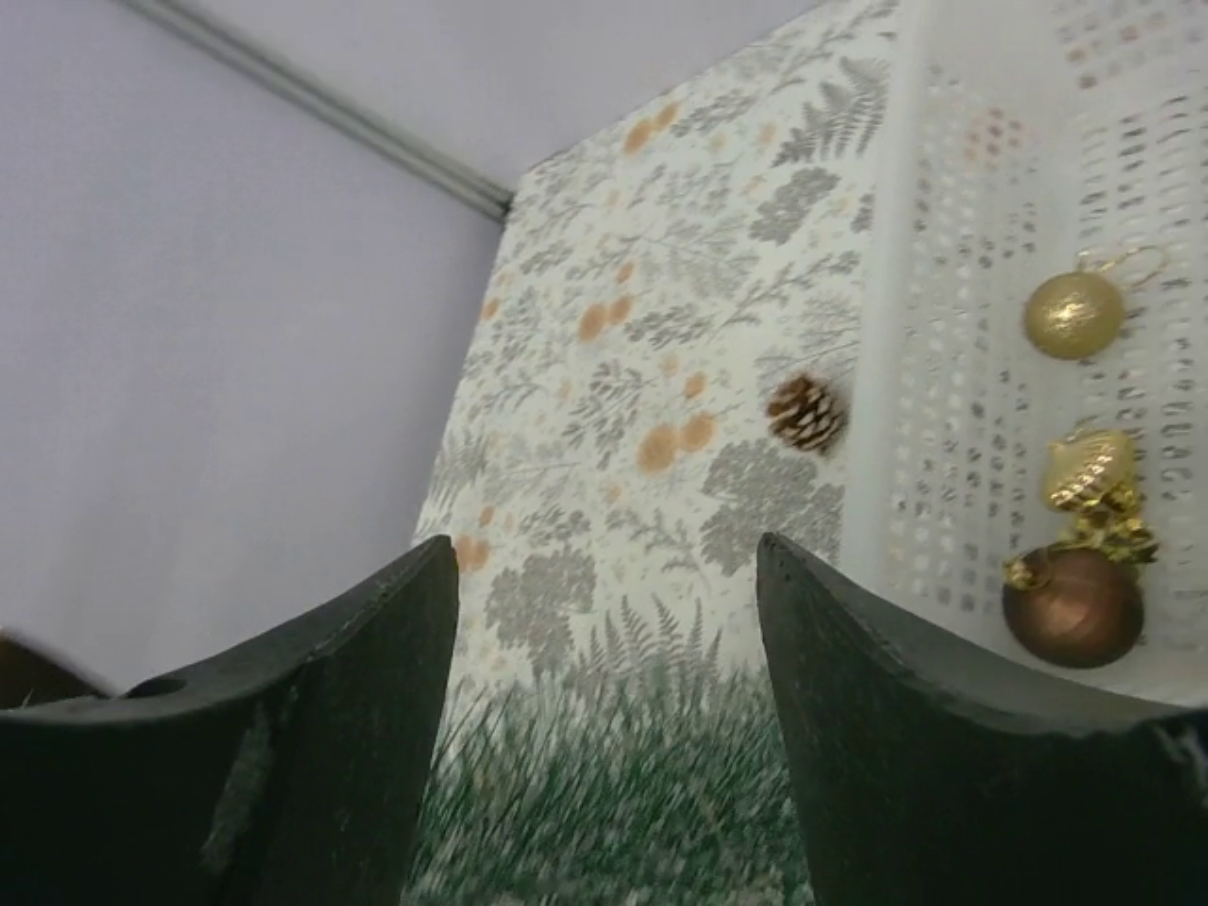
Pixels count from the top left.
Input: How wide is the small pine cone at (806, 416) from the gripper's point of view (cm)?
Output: 4.2 cm.
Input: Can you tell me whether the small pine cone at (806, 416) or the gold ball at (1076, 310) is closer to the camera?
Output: The gold ball.
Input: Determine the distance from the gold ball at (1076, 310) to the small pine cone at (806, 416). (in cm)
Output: 15.1 cm.
